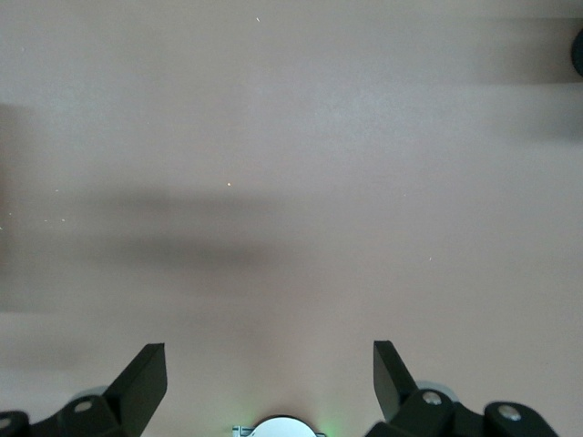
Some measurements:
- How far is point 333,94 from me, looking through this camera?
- 23.3 in.
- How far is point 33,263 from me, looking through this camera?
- 26.2 in.
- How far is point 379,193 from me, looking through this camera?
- 24.7 in.
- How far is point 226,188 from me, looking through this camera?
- 24.8 in.
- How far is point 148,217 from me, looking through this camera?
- 25.3 in.
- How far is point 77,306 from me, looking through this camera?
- 26.9 in.
